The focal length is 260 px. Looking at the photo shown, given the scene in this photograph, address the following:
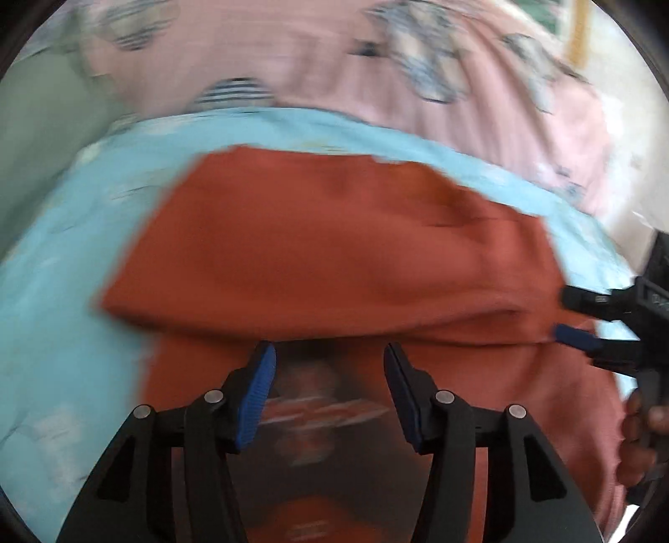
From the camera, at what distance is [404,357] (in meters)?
0.095

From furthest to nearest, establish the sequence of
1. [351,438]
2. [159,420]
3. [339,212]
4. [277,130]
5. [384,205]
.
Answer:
[277,130] → [384,205] → [339,212] → [351,438] → [159,420]

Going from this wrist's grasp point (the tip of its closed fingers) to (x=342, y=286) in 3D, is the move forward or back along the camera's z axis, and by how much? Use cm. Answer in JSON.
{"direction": "forward", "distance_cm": 4.2}

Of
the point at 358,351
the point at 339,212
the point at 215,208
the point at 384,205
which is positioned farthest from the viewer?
the point at 384,205

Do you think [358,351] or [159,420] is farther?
[358,351]

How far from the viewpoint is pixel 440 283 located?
0.629 feet

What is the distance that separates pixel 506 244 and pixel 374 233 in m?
0.192

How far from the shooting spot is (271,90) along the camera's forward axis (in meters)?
0.325

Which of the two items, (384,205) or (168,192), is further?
(384,205)

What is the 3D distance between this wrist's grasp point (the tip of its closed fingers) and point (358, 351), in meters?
0.026

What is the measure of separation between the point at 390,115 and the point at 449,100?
11.3cm

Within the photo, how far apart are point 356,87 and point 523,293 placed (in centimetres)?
37.3

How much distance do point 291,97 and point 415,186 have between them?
25.0 cm

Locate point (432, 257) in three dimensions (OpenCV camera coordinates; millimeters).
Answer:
(88, -20, 207)

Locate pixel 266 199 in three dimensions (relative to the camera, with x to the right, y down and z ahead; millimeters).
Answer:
(-52, -68, 203)

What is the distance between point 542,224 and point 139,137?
2.060 ft

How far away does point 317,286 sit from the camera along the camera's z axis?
166 mm

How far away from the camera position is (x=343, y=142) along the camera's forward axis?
335 mm

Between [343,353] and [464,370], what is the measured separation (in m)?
0.091

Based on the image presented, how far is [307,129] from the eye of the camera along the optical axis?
0.332m

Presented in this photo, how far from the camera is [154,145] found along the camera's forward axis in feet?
0.811

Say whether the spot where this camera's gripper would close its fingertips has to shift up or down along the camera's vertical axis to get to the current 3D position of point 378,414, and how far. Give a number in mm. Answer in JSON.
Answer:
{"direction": "down", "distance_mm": 39}

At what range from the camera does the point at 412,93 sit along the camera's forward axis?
0.322 meters

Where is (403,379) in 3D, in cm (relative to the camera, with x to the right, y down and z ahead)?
(2.7, 3.5, 8.5)

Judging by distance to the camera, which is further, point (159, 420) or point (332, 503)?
point (332, 503)

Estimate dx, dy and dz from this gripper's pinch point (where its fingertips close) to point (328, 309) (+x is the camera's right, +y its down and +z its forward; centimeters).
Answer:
(0.0, -1.7, 2.8)

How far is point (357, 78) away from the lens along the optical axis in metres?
0.308
